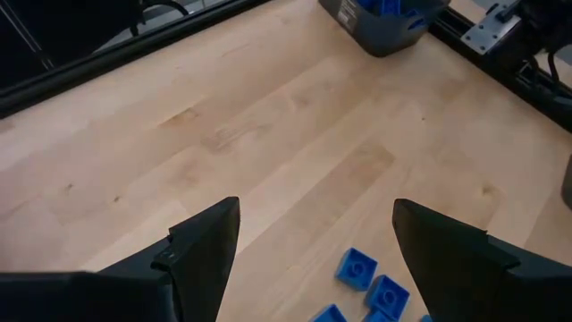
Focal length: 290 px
Edge to edge, the blue block seen at x=358, y=265 spans 4 cm.
The actual distance between the blue block seen at x=358, y=265 and the translucent grey bin seen at x=386, y=32 is close to 35 cm.
